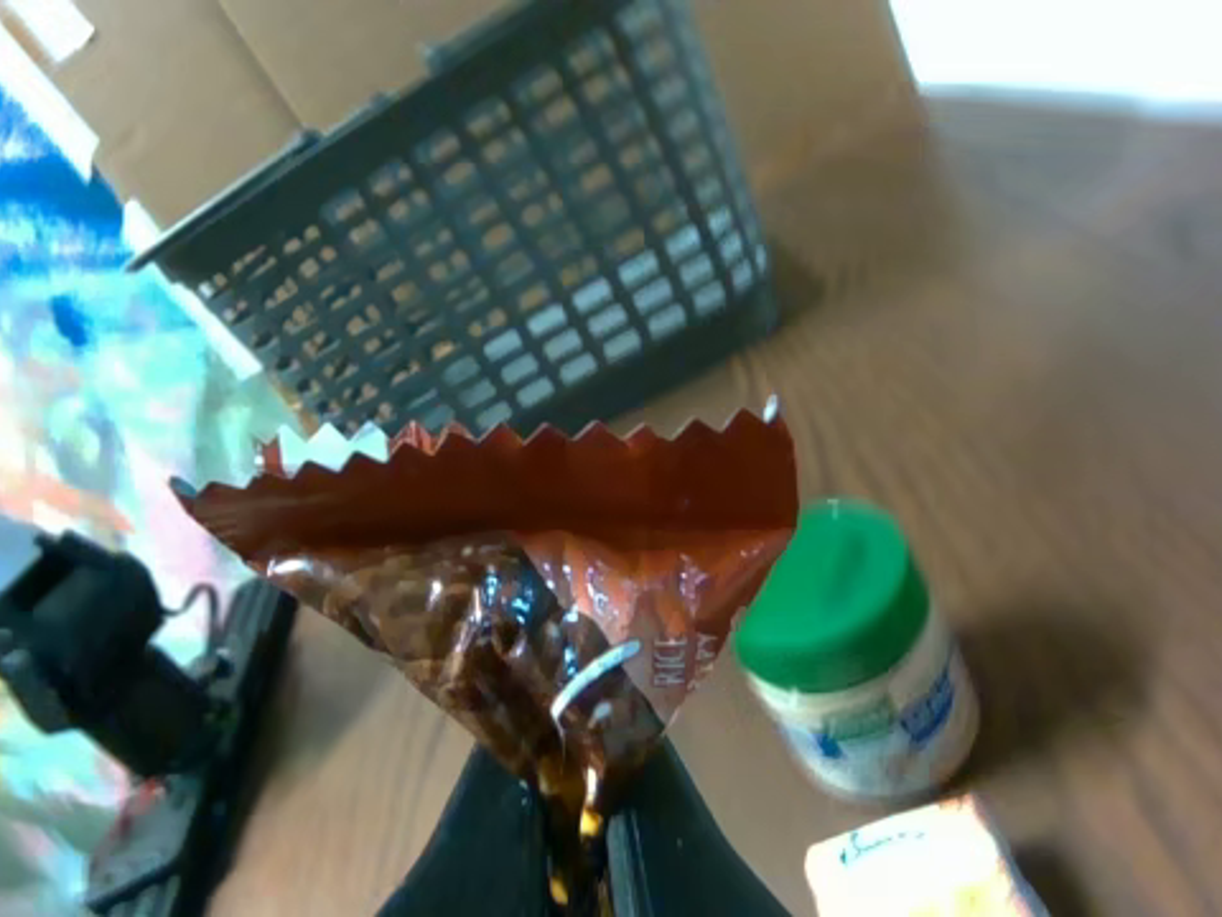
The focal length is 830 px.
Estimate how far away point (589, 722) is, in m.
0.08
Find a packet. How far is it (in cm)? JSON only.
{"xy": [543, 561], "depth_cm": 8.9}
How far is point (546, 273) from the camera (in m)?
0.55
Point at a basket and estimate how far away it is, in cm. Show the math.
Pixel: (479, 266)
Edge pixels: (273, 372), (724, 124)
Size in pixels = √((724 − 273)² + (372 − 124)²) = 515 px
Real size ≈ 34.5 cm
Depth = focal length × real size ÷ size in pixels = 830 × 34.5 ÷ 515 = 55.6 cm
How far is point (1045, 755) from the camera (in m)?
0.27
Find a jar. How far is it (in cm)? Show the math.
Pixel: (849, 650)
Edge pixels: (763, 698), (938, 615)
Size in pixels = √((938 − 763)² + (698 − 615)²) = 194 px
Real size ≈ 6.1 cm
Depth = focal length × real size ÷ size in pixels = 830 × 6.1 ÷ 194 = 26.1 cm
